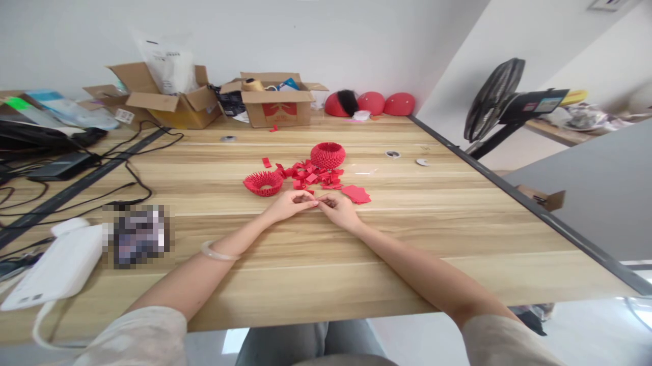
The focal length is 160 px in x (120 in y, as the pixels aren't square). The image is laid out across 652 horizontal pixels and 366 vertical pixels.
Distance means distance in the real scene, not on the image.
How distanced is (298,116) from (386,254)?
72.1 cm

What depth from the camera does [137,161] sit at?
489mm

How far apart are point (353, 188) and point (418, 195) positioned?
18.0cm

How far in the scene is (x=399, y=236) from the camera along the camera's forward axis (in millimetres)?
339

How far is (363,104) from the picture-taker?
835mm

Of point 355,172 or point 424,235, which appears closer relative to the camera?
point 424,235

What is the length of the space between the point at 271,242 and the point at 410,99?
3.516 feet

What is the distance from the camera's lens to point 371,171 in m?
0.49

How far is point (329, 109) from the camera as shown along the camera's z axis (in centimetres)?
82.1

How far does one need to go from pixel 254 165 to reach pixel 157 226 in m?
0.30

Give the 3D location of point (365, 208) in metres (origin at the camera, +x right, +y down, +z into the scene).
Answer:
(0.113, 0.073, 0.391)

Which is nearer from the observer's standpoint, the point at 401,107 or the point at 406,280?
the point at 406,280

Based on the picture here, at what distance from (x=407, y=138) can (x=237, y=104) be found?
795 mm

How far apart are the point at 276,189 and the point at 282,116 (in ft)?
1.60

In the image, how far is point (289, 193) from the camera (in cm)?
33.8

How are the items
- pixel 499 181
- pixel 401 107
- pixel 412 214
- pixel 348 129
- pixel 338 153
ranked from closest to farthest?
pixel 412 214, pixel 338 153, pixel 499 181, pixel 348 129, pixel 401 107

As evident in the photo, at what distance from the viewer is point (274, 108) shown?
63.0cm

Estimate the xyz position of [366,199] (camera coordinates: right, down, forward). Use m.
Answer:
(0.121, 0.047, 0.409)

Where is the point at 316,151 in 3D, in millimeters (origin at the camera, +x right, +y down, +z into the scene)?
(-7, -128, 442)

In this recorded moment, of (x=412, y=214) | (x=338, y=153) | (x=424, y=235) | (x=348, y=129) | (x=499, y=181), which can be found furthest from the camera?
(x=348, y=129)

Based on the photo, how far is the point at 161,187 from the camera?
0.42 meters

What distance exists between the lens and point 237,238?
274 mm

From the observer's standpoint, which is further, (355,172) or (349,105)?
(349,105)
